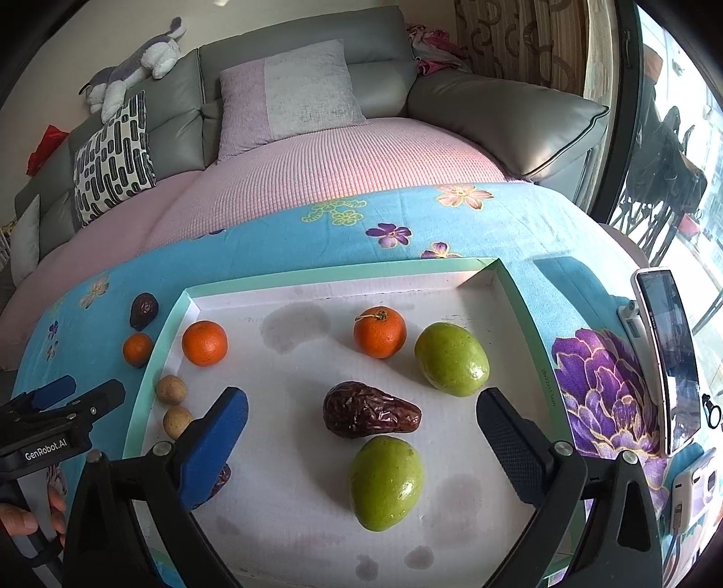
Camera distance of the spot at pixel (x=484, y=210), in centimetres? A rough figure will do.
About 30 centimetres.
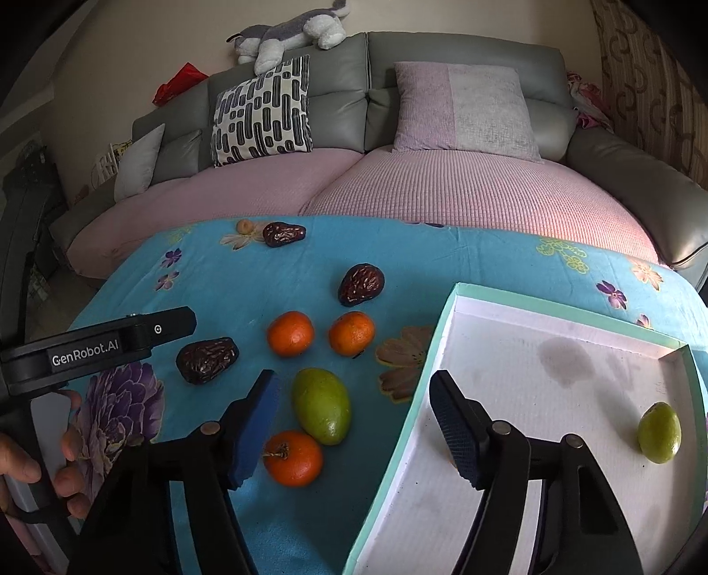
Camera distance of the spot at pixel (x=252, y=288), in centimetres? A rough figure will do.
About 28 centimetres.
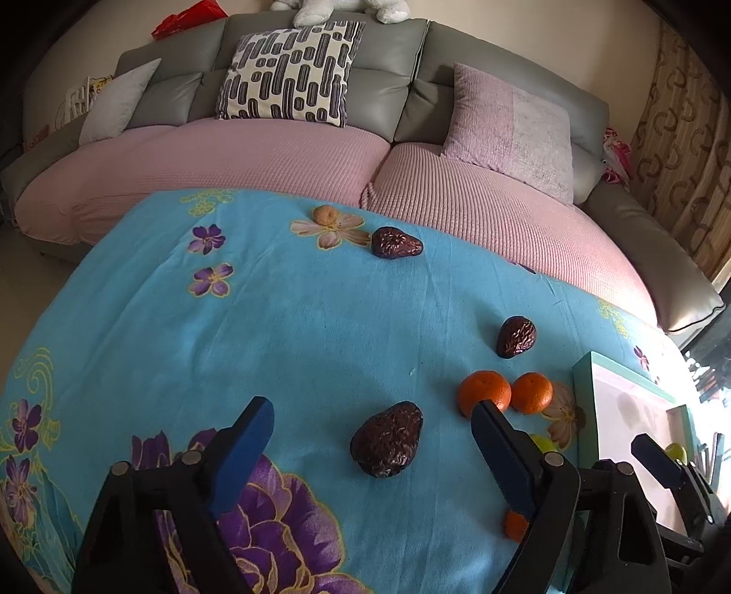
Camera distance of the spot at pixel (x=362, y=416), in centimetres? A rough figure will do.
About 18 centimetres.
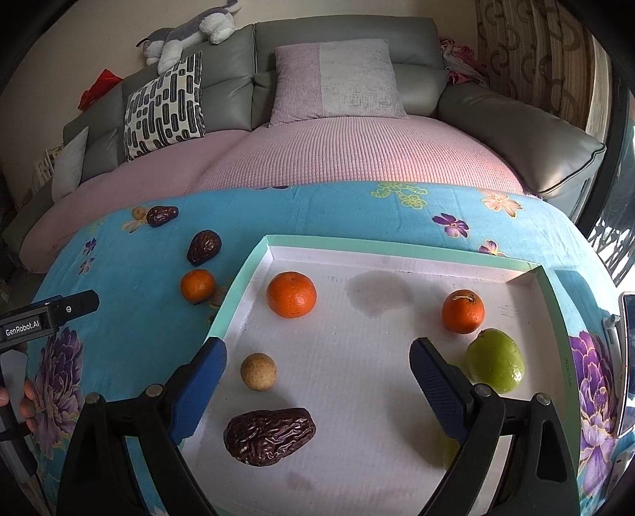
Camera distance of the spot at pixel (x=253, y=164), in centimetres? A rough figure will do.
About 43 centimetres.
